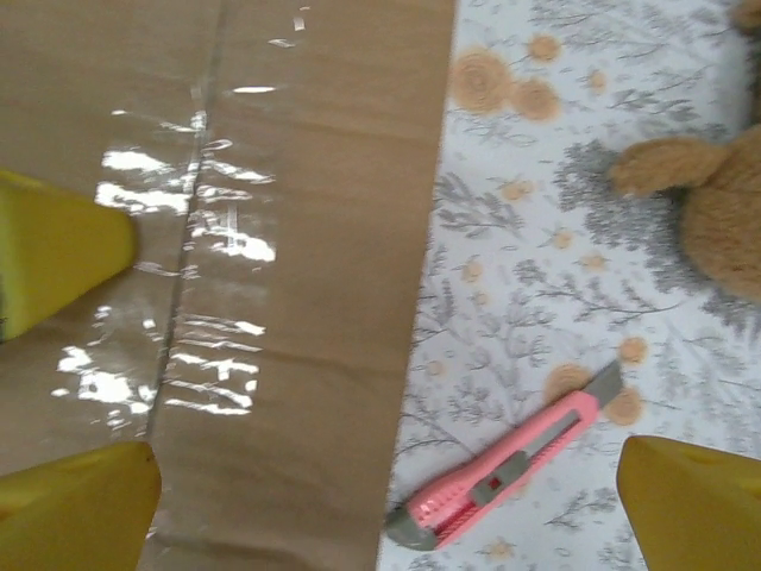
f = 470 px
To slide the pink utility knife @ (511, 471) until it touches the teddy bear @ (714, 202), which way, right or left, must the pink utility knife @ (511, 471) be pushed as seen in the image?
Right.

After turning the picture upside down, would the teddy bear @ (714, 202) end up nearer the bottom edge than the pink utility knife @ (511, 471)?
Yes.

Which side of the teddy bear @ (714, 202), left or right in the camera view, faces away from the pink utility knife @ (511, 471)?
Right.

